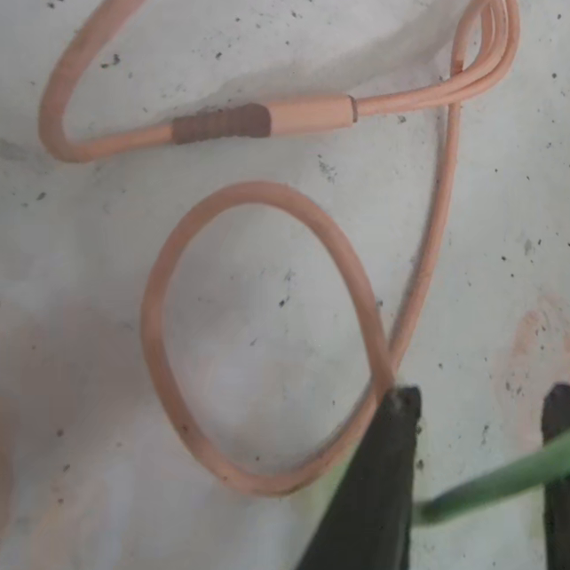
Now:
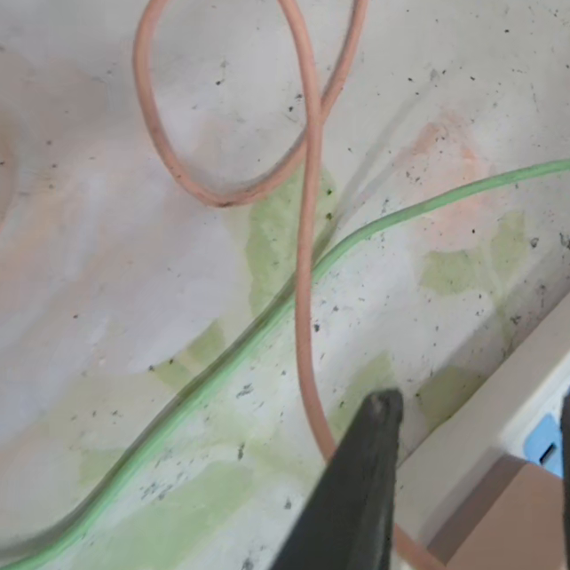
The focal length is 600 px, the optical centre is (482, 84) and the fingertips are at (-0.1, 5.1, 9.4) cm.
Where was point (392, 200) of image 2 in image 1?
[492, 426]
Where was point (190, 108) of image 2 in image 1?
[247, 346]
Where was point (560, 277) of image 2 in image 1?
out of view
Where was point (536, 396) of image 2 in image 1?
out of view
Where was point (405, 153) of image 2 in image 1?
[503, 357]
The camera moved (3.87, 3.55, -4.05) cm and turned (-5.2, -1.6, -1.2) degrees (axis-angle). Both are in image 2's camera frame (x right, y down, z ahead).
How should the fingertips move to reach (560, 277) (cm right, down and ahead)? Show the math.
Same point in image 1: out of view, so can't triangulate
Depth by eye ~ 25.8 cm
Right of the camera ~ 3.4 cm
Down from the camera ~ 7.8 cm
Offset = (right, down, depth) - fingertips = (3.4, 7.8, 25.8) - (-0.1, 5.1, 9.4) = (3.5, 2.7, 16.4) cm
Between the fingers? no
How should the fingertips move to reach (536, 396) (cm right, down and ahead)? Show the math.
Same point in image 1: out of view, so can't triangulate
Depth by eye ~ 20.8 cm
Right of the camera ~ 1.9 cm
Down from the camera ~ 10.2 cm
Offset = (right, down, depth) - fingertips = (1.9, 10.2, 20.8) - (-0.1, 5.1, 9.4) = (2.0, 5.1, 11.4) cm
Between the fingers? no
